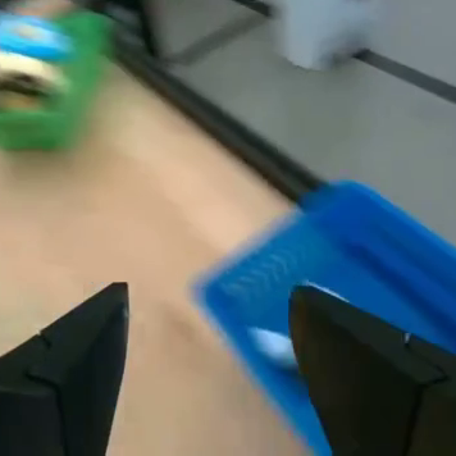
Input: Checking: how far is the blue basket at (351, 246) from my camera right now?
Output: 24.9 cm.
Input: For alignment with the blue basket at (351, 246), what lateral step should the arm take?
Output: 10.0 cm right.
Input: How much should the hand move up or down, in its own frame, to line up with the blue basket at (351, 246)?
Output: 4.3 cm down.
